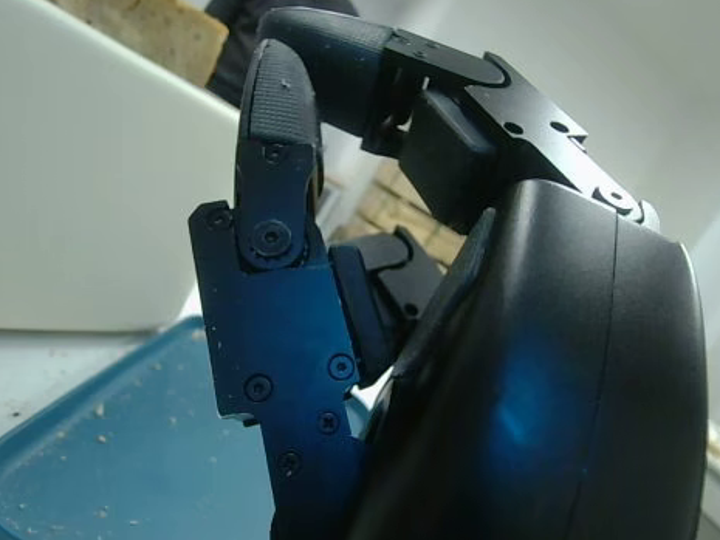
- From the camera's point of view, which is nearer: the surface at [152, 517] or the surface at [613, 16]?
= surface at [152, 517]
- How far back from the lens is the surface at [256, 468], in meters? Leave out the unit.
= 0.263
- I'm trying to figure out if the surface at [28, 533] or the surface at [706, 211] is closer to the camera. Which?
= surface at [28, 533]
